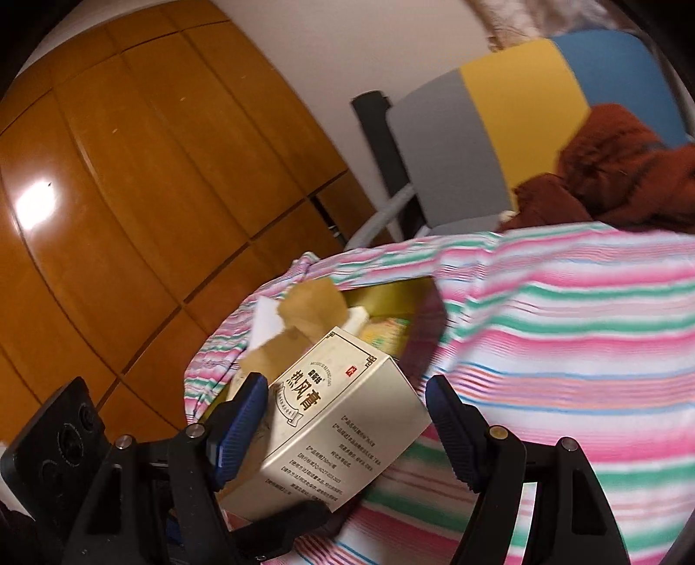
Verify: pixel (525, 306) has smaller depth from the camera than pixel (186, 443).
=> No
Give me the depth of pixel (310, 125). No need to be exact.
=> 121 cm from the camera.
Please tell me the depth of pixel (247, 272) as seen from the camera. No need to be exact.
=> Its depth is about 102 cm.
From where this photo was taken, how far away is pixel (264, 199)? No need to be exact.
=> 106 cm.
